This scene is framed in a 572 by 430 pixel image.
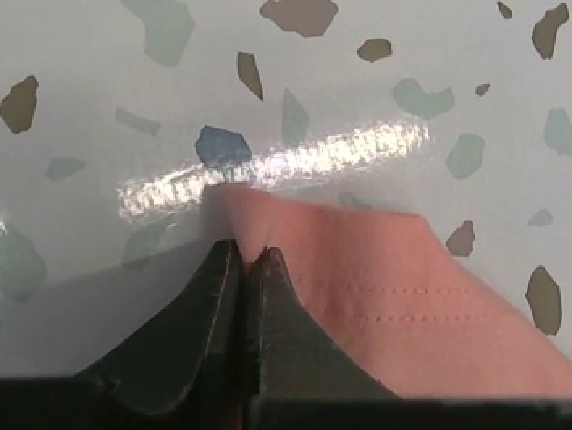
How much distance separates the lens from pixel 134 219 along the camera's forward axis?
0.15 m

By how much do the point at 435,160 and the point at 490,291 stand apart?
3.8cm

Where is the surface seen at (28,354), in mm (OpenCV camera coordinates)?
(-56, 30, 140)

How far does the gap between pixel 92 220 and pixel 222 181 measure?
31 millimetres

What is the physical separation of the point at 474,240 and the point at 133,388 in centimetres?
12.9

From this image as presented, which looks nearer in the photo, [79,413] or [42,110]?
[79,413]

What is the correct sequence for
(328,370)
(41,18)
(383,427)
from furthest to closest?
(41,18) → (328,370) → (383,427)

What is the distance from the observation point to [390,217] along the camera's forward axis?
15.7cm

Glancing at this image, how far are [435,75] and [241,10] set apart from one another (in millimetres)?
57

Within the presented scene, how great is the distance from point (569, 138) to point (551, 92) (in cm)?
1.5

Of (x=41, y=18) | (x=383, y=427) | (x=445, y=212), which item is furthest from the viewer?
(x=445, y=212)

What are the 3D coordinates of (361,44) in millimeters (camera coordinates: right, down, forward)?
(20, -46, 165)

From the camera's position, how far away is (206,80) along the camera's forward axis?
151 millimetres

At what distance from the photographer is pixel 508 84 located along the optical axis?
0.594 ft

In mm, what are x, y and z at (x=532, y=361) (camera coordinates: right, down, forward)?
(67, 39, 175)

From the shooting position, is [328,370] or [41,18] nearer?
[328,370]

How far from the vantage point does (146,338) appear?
0.09m

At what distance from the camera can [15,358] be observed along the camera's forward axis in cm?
14.0

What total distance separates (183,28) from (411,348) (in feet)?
0.32

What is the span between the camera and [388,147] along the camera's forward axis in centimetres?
16.9

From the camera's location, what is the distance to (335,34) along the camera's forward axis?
162 millimetres

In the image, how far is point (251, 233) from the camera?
151 millimetres

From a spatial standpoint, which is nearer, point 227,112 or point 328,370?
point 328,370
